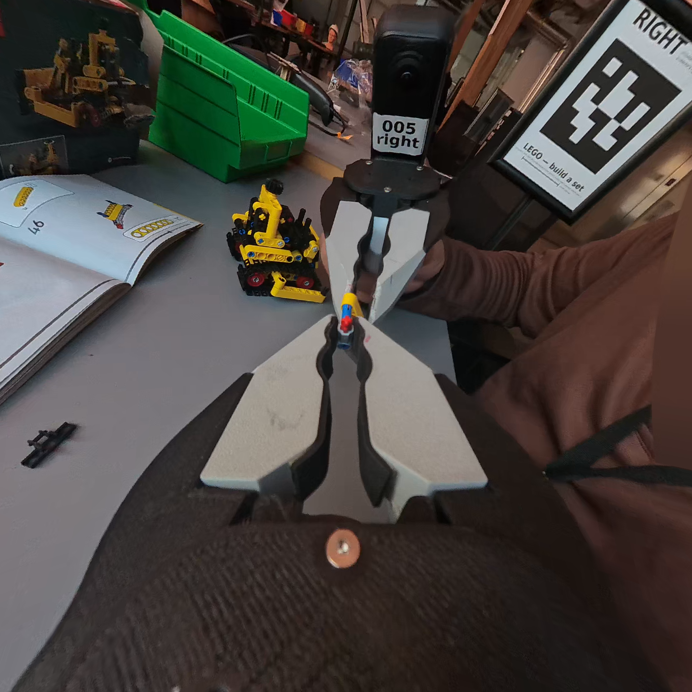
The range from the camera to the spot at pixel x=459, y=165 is 259.5 cm.
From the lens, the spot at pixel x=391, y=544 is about 5.0 cm away.
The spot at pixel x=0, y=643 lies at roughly 9.3 cm from the camera.
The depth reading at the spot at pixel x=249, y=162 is 35.7 cm.
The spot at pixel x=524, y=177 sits 64.8 cm from the camera.
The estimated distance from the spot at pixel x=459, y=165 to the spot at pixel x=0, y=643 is 323.0 cm.
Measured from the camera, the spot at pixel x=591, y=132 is 57.6 cm away.
